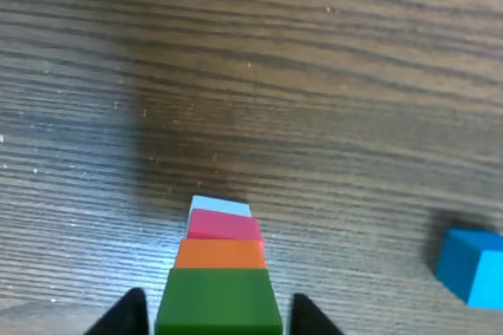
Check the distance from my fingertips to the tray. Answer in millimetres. No tray in view
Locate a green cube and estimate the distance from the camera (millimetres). x=217, y=314, 82 mm
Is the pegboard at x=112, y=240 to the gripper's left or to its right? Can't see any pegboard
